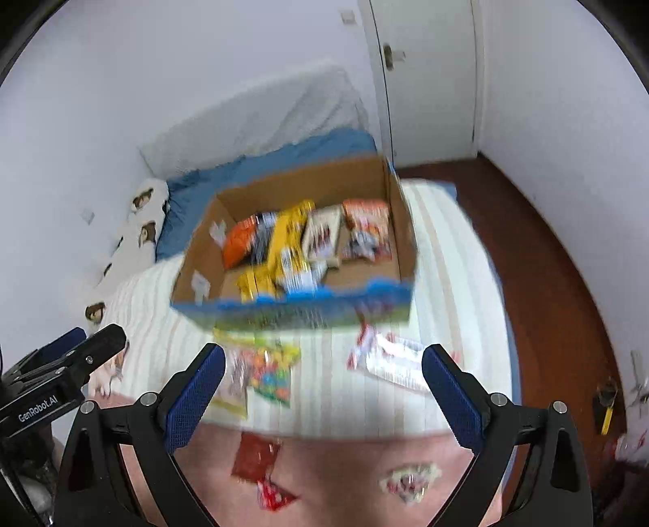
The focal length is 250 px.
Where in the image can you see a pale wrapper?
(410,480)

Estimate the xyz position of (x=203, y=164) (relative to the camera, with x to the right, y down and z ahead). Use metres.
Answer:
(-0.861, -0.753, 1.470)

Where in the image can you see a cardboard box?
[401, 227]

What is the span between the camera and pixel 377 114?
1.358 metres

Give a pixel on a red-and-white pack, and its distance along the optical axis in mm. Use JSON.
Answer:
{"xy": [391, 357], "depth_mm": 314}

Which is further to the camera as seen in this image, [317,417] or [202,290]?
[202,290]

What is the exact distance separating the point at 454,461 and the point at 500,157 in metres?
1.963

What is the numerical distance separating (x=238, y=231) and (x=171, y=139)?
4.703 feet

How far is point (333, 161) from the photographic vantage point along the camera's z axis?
0.412 meters

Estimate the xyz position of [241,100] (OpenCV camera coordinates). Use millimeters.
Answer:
(-518, -1043, 1180)

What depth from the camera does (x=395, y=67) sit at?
107.0cm

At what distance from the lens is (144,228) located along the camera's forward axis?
1144 mm

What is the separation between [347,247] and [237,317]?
8.23 inches

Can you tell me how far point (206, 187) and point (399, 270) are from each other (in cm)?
144.5

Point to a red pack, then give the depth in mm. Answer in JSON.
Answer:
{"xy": [256, 456], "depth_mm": 282}

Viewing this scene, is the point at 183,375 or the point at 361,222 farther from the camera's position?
the point at 361,222

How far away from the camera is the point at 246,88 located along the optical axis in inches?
44.60

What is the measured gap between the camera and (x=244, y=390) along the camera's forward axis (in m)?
0.333

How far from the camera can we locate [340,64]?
3.492 ft

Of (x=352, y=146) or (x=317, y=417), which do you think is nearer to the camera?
(x=317, y=417)

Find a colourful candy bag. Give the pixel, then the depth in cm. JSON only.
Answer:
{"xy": [271, 374], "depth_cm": 33.6}

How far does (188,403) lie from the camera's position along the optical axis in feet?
0.224
